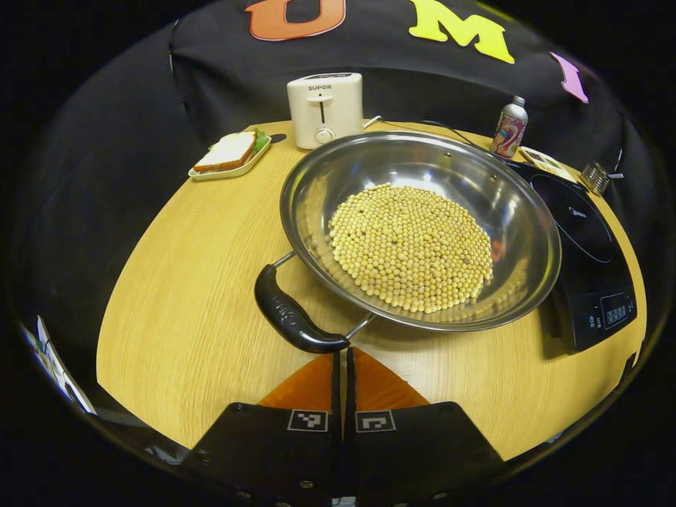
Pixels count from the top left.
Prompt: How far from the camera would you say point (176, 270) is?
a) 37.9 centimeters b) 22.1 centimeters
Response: b

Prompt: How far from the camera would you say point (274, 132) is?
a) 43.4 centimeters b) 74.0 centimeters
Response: a

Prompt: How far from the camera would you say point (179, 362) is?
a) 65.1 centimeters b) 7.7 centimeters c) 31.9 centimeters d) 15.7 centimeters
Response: d

